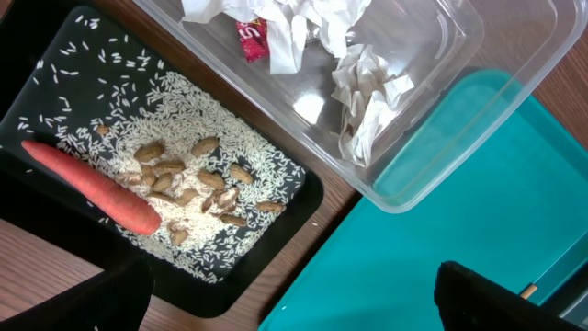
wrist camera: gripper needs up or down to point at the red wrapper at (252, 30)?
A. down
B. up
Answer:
B.
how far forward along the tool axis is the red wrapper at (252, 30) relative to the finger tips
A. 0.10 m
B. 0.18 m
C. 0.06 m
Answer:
B.
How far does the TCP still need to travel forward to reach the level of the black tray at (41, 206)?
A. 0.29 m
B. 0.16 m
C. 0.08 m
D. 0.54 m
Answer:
B.
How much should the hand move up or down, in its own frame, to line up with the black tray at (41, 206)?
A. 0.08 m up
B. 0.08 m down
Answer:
B.
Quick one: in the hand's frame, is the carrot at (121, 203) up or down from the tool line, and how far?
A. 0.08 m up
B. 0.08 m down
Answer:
B.
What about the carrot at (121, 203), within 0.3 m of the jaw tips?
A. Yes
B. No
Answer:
A.
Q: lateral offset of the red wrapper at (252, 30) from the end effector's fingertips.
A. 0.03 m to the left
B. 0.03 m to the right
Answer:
A.
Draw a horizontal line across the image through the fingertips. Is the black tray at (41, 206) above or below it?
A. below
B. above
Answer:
B.
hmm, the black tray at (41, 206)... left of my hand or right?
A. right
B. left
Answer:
B.
